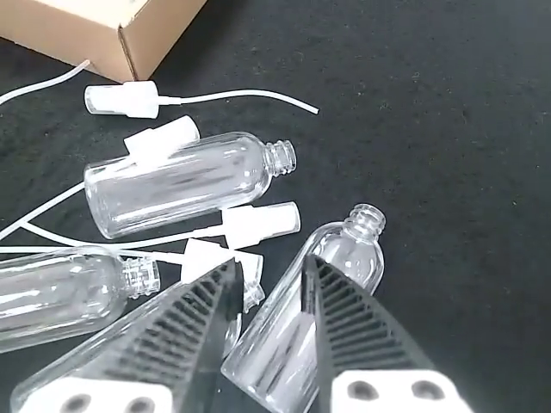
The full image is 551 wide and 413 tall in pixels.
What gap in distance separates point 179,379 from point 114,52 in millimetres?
216

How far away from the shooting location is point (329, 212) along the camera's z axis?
0.233 m

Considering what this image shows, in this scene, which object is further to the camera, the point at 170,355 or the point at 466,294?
the point at 466,294

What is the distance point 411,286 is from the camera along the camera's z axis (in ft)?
0.717

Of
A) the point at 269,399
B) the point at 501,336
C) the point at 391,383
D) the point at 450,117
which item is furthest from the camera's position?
the point at 450,117

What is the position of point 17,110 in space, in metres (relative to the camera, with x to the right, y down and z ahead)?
(-0.161, -0.058, 0.249)

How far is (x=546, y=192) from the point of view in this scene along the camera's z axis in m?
0.247

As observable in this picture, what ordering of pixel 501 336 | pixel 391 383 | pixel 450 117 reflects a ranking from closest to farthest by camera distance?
pixel 391 383
pixel 501 336
pixel 450 117

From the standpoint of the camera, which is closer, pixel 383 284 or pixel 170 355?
pixel 170 355

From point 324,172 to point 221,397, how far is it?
137 millimetres

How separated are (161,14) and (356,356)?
0.247 metres

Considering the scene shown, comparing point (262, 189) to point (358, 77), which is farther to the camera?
point (358, 77)

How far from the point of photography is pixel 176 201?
8.38 inches

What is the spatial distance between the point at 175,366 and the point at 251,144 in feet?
0.501

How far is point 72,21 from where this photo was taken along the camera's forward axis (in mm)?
234

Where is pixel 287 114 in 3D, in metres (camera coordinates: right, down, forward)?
(0.011, -0.058, 0.258)

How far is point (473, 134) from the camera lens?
26.1cm

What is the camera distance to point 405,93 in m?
0.271

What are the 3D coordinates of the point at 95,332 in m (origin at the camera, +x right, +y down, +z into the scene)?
(-0.088, 0.066, 0.198)

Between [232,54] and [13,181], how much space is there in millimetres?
161

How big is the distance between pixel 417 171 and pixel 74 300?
20.7cm

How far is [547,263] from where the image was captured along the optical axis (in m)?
0.228

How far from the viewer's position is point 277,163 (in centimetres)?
22.5
